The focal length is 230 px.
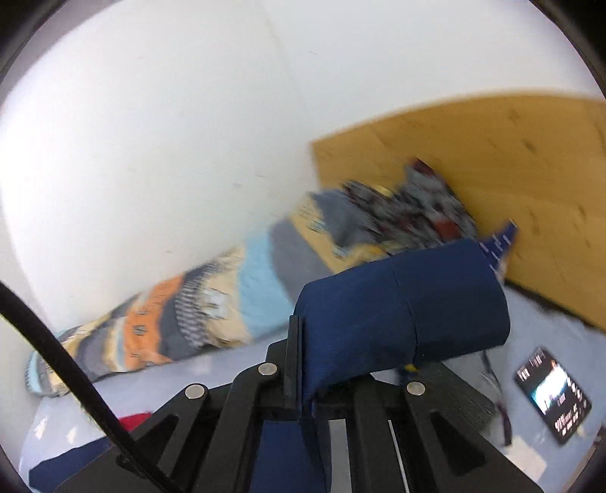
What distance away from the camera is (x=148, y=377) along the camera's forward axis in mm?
519

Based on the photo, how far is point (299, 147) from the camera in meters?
1.025

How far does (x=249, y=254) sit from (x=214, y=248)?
43.3 cm

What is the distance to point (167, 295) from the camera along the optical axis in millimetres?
694

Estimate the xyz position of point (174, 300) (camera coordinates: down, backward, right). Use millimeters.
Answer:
(107, -567, -341)

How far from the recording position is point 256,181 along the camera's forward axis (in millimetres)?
1018

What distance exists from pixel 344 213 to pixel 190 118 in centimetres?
86.2

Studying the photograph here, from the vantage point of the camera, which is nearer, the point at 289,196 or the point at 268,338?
the point at 268,338

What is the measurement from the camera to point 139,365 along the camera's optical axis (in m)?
0.530

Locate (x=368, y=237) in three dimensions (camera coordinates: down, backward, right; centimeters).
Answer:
(-4.8, -46.1, 14.3)

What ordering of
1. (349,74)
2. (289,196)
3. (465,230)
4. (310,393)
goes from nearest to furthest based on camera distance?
(310,393) → (465,230) → (349,74) → (289,196)

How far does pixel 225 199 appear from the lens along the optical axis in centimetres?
99.8

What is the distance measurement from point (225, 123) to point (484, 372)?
3.923ft

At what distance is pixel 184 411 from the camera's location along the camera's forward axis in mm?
53

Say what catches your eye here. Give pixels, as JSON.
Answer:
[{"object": "lit phone", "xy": [553, 394]}, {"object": "wooden headboard", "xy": [492, 171]}]

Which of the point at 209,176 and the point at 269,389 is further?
the point at 209,176

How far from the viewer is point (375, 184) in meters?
0.701

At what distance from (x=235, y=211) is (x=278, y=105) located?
1.817ft
